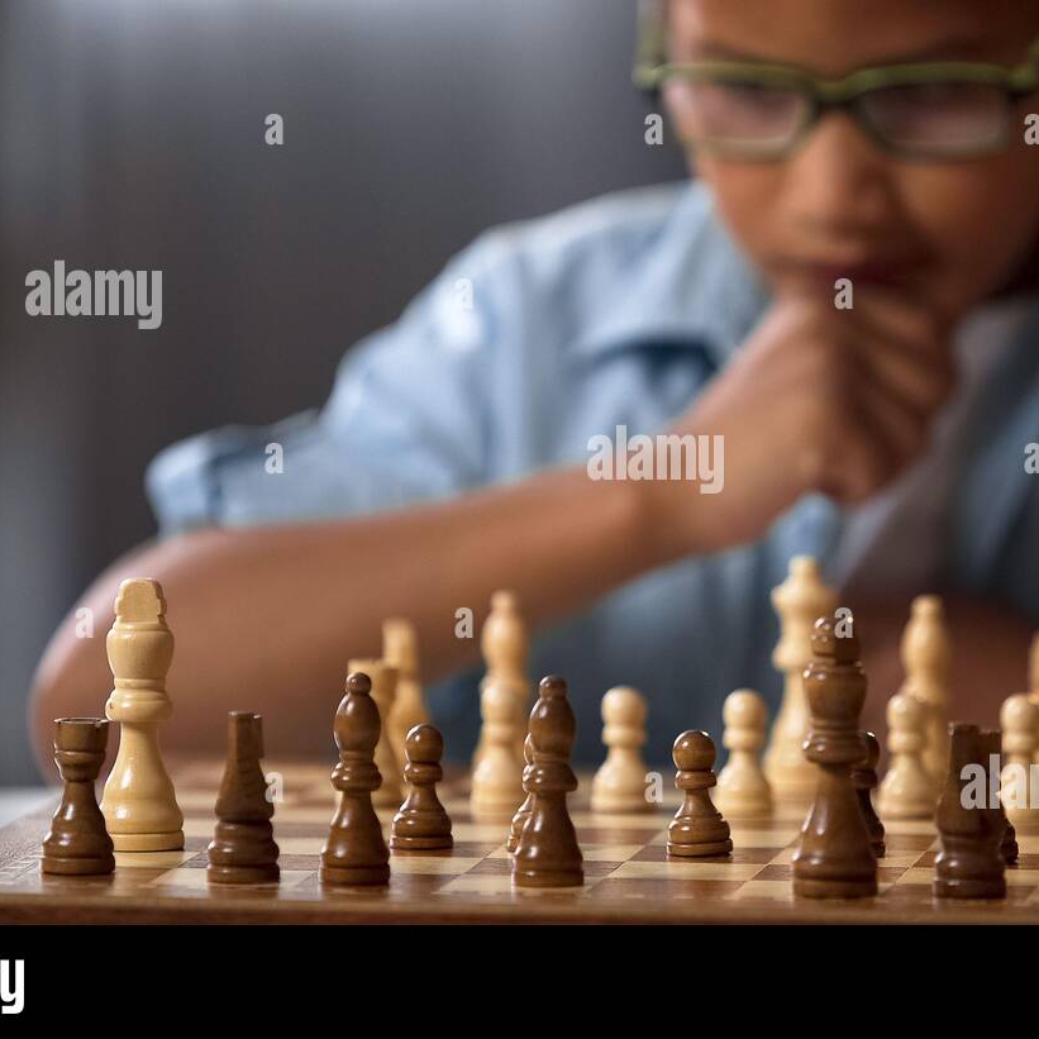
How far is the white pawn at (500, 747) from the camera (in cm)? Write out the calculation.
Edges: (505, 672), (492, 822)
True span ≈ 5.0 cm
Apparent span = √((505 − 492)² + (822 − 672)²) = 151 px
Focal length ≈ 5320 px
Depth = focal length × true span / apparent span = 5320 × 5.0 / 151 = 176.2 cm
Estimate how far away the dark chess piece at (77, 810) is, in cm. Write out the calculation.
Edges: (78, 717), (78, 878)
True span ≈ 4.7 cm
Apparent span = 878 − 717 = 161 px
Depth = focal length × true span / apparent span = 5320 × 4.7 / 161 = 155.3 cm
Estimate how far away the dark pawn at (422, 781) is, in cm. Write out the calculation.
Edges: (422, 723), (421, 853)
True span ≈ 4.0 cm
Apparent span = √((422 − 421)² + (853 − 723)²) = 130 px
Depth = focal length × true span / apparent span = 5320 × 4.0 / 130 = 163.7 cm
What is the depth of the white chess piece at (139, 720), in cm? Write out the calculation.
Edges: (129, 578), (144, 853)
True span ≈ 8.4 cm
Apparent span = √((144 − 129)² + (853 − 578)²) = 275 px
Depth = focal length × true span / apparent span = 5320 × 8.4 / 275 = 162.5 cm
